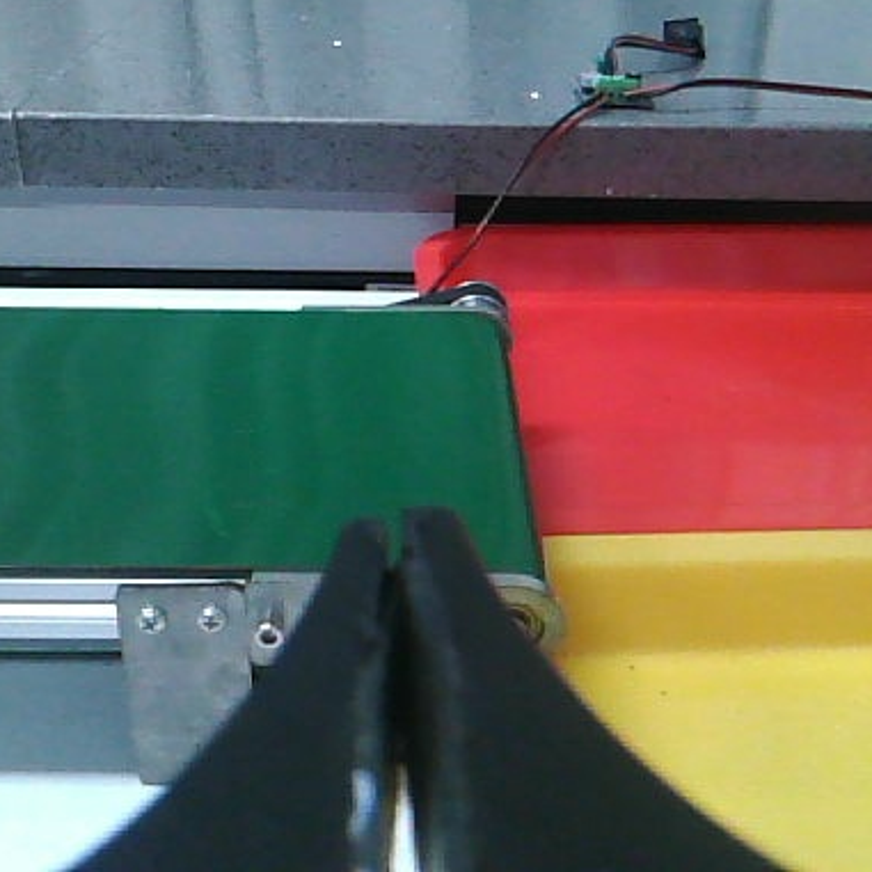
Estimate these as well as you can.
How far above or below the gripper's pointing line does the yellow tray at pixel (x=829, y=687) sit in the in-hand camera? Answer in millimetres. Down: 162mm.
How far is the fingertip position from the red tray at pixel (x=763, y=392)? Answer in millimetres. 422mm.
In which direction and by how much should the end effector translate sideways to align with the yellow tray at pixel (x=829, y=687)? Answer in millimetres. Right: 130mm.
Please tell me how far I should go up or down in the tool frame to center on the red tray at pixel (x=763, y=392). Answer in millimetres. Down: 147mm.
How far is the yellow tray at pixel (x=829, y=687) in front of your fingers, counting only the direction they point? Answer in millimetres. 185mm.
